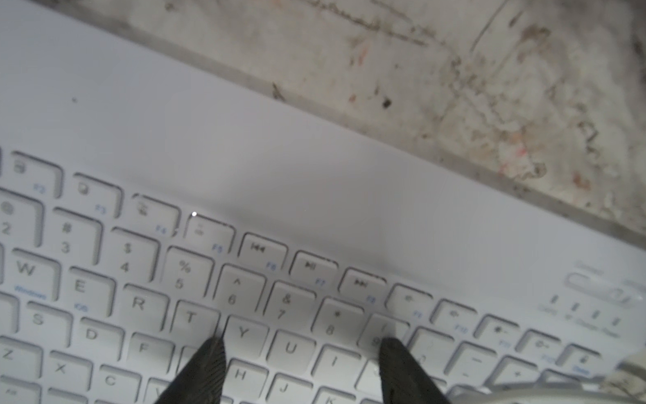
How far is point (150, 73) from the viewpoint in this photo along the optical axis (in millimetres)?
69

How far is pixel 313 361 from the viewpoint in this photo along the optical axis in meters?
0.098

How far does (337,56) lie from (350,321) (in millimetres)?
77

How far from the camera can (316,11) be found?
0.230 feet

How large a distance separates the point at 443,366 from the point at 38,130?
5.72 inches

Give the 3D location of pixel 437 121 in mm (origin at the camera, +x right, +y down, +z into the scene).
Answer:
(32, -21, 80)

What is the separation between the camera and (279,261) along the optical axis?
0.086m

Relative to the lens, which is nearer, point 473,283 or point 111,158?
point 111,158

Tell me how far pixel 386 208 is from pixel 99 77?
87 mm

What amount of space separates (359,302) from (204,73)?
80 mm

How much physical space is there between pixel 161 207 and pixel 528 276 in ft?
0.380

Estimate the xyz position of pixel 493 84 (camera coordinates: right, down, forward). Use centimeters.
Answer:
(4.6, -3.0, 7.9)

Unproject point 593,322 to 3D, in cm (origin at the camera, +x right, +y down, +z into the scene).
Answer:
(9.0, 3.7, 10.2)

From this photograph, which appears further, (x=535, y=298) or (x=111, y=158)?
(x=535, y=298)

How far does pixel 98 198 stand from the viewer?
7.6cm

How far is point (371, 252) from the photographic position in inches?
3.46

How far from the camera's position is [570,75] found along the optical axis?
80 mm

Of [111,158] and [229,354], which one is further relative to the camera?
[229,354]

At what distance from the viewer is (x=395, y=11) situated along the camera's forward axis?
0.072 metres

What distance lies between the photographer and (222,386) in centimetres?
9.3

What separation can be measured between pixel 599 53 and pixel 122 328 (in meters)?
0.161
